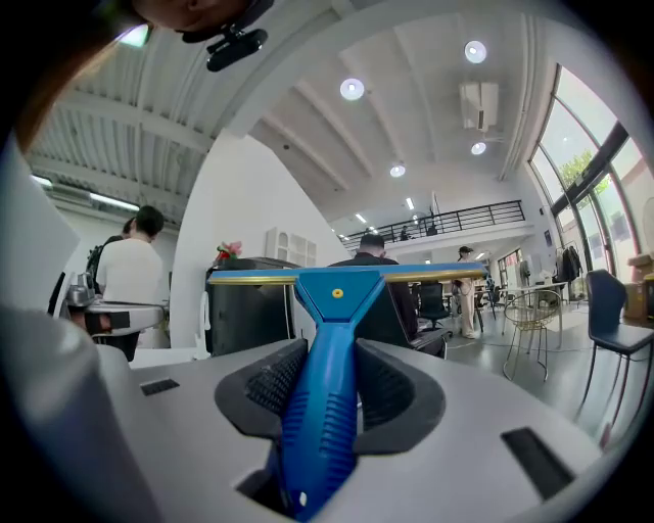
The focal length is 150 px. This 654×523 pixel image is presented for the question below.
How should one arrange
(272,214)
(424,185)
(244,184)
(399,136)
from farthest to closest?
(424,185) > (399,136) > (272,214) > (244,184)

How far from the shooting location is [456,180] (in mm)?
4602

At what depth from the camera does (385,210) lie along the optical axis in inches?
249.93

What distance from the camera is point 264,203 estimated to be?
2.507m

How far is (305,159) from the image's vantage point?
216.79 inches

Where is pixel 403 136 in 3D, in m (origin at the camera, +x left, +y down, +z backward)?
(-2.603, -4.452, -4.277)

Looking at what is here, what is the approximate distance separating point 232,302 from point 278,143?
19.639ft

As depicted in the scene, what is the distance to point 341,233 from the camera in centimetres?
749.5

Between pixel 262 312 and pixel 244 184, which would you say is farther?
pixel 244 184

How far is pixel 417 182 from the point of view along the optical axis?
5404mm

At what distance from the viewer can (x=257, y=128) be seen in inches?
151.47

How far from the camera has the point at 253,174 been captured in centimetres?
234.8

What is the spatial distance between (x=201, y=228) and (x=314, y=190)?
267.47 inches

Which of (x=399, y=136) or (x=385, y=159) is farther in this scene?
(x=385, y=159)

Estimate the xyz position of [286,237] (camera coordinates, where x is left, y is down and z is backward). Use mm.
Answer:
(744, -435, -2638)

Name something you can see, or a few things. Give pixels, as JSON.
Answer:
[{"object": "blade", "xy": [346, 273]}]

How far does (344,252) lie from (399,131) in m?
4.664

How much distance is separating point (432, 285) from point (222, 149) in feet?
13.469
